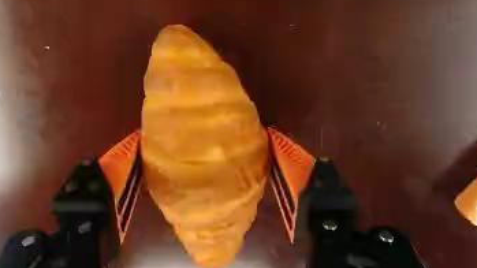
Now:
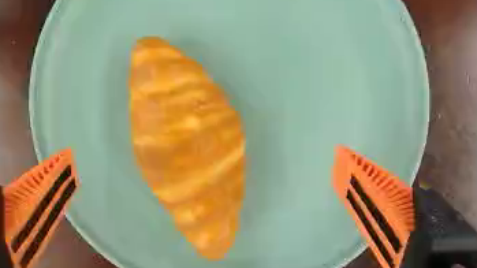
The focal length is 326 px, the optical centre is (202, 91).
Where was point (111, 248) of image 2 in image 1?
out of view
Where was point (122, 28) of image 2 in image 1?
out of view
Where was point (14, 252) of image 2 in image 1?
on the gripper
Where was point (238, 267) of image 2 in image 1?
out of view
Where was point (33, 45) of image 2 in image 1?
out of view
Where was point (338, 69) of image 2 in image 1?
out of view
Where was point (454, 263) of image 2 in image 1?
on the gripper
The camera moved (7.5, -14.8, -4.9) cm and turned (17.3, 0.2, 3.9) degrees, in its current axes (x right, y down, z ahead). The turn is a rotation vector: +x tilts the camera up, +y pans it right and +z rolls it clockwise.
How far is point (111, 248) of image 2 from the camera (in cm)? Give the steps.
Match in image 1: out of view, so can't triangulate
Depth: about 21.3 cm
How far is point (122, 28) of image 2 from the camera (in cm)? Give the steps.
Match in image 1: out of view, so can't triangulate
Depth: about 21.6 cm
